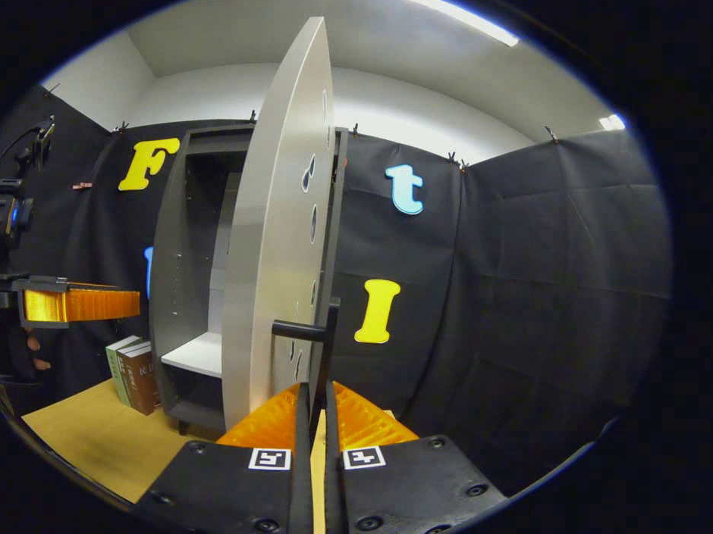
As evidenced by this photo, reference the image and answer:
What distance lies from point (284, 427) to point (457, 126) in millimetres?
1615

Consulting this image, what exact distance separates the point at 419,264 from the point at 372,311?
292 mm

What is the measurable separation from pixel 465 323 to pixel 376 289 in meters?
0.426

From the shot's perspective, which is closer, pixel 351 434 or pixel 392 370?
pixel 351 434

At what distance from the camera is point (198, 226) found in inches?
18.41

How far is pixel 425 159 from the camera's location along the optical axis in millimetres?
1022

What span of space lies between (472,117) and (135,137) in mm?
1927

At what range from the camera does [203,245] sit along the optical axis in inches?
19.90

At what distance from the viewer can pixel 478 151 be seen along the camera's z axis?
1.145 m

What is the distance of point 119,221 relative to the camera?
1.877 ft

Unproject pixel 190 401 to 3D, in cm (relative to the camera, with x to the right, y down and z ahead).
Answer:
(-42.2, 41.3, 43.7)

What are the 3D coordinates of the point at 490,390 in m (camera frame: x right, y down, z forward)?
(0.545, 0.518, 0.718)

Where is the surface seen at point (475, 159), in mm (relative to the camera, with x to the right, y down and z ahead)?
(694, -670, 1122)

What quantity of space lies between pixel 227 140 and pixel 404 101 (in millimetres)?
1154

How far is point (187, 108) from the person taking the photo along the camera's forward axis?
28.72 inches

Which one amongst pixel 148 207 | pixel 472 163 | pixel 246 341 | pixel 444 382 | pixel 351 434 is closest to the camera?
pixel 351 434

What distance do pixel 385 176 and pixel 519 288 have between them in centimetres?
72.4

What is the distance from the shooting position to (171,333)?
0.398m

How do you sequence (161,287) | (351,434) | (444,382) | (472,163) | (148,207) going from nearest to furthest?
(351,434) → (161,287) → (148,207) → (444,382) → (472,163)

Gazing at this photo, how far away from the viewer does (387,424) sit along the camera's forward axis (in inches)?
3.32

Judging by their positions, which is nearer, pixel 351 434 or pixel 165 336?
pixel 351 434

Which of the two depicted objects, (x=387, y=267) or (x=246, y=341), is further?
(x=387, y=267)

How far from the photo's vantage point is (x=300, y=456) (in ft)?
0.193
